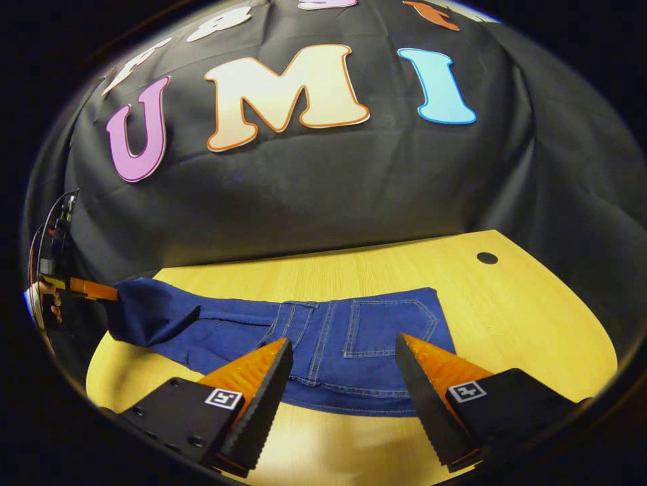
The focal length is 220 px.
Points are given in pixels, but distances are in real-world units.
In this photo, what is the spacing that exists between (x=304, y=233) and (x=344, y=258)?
0.394 ft

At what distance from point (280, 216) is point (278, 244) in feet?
0.305

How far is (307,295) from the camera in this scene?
419mm

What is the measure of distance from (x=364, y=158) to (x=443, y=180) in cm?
20.9

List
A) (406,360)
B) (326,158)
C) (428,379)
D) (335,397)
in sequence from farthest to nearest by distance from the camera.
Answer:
1. (326,158)
2. (335,397)
3. (406,360)
4. (428,379)

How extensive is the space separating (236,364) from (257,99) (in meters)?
0.510

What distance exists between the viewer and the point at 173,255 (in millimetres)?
575

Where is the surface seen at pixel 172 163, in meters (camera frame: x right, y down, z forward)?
(-0.373, -0.219, 0.395)

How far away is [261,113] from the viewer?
36.7 centimetres

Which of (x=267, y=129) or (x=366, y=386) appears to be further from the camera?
(x=267, y=129)

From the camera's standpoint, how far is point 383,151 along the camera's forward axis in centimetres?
41.9

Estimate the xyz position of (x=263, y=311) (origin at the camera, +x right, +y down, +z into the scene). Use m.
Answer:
(-0.114, 0.144, 0.374)

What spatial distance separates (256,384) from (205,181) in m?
0.495

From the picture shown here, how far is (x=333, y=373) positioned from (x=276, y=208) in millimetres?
400

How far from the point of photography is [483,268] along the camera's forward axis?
377 millimetres

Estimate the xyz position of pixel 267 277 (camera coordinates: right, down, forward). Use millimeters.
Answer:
(-135, 94, 499)

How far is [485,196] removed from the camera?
47.2 cm

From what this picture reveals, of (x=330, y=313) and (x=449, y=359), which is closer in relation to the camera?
(x=449, y=359)

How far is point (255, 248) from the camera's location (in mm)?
556

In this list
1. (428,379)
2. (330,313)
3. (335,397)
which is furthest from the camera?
(330,313)

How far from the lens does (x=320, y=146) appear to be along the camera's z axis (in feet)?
1.352

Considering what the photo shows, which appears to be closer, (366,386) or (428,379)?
(428,379)

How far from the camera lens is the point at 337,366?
227 mm
